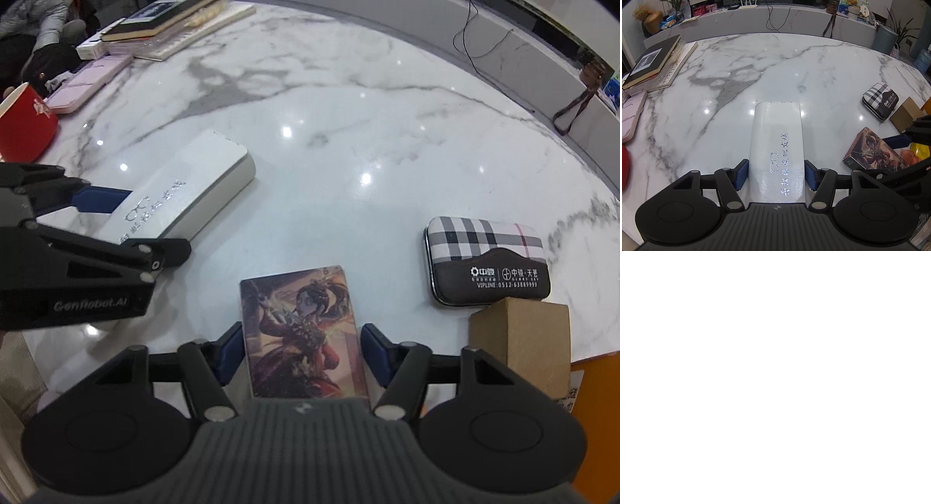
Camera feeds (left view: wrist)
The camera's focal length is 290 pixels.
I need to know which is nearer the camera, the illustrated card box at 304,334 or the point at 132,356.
the point at 132,356
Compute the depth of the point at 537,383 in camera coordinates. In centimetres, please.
10.7 cm
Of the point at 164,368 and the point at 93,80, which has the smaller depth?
the point at 164,368
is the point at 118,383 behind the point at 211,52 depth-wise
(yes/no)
no
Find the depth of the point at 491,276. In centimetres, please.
15.5 cm
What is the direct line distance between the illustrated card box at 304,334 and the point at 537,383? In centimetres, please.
12.9 cm
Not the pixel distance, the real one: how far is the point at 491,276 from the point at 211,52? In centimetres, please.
39.4 cm
